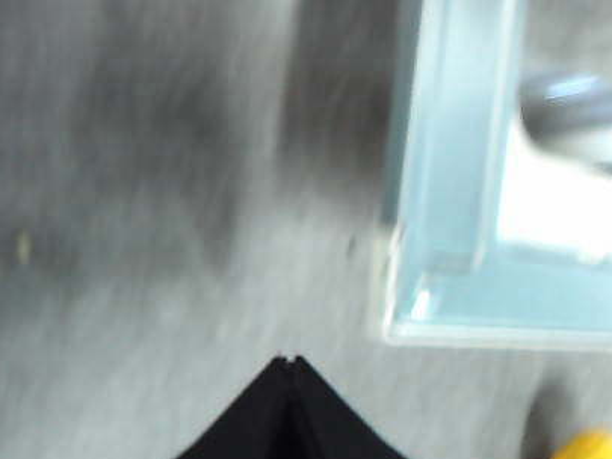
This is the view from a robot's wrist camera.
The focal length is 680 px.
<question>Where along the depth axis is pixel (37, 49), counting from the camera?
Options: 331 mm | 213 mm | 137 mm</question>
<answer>137 mm</answer>
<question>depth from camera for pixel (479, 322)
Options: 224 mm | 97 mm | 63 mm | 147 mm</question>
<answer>147 mm</answer>
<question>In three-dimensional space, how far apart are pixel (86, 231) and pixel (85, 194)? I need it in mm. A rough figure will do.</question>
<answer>8 mm.</answer>
